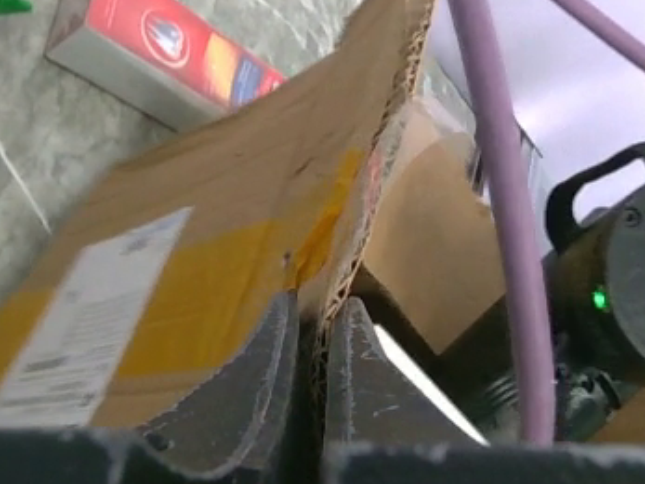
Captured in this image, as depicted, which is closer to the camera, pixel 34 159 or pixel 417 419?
pixel 417 419

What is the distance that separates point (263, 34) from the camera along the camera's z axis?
54.1cm

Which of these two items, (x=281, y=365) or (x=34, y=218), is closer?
(x=281, y=365)

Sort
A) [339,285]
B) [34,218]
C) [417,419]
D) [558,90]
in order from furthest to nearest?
[558,90], [34,218], [339,285], [417,419]

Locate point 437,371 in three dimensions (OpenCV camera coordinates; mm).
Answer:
(40, 45, 254)

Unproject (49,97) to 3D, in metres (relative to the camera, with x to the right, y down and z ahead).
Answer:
(-0.147, -0.078, 0.396)

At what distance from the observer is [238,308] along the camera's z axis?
0.601 ft

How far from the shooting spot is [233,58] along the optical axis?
1.482 ft

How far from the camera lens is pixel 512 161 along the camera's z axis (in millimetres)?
160

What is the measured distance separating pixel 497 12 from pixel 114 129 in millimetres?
458

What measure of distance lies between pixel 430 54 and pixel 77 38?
0.436 m

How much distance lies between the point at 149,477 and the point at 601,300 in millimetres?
155

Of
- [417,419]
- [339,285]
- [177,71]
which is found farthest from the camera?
[177,71]

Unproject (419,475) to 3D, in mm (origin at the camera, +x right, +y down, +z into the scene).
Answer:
(4, 10, 33)

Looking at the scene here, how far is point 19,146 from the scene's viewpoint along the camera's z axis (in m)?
0.376

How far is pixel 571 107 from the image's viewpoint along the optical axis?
791 mm

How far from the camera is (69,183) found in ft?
1.287

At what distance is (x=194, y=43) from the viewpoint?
429 millimetres

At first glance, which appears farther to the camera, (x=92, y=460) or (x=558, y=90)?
(x=558, y=90)

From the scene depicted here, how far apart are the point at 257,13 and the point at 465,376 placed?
0.383 meters

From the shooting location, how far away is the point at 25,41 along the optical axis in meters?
0.394

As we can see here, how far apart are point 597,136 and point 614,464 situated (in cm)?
84.7

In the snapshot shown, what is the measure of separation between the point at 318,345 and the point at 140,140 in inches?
13.68
